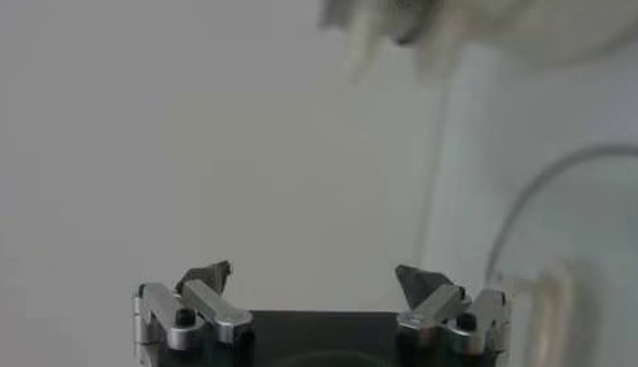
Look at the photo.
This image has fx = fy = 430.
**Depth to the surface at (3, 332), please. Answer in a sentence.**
The camera is 666 millimetres from the surface at (3, 332).

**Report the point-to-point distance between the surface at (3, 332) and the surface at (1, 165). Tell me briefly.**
Looks like 270 millimetres.

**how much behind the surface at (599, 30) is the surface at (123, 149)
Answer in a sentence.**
The surface at (123, 149) is farther by 344 millimetres.

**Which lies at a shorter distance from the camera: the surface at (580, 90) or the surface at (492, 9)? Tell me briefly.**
Going with the surface at (492, 9).

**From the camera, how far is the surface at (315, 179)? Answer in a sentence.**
It's 666 millimetres away.

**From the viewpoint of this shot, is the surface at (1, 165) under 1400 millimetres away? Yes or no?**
yes

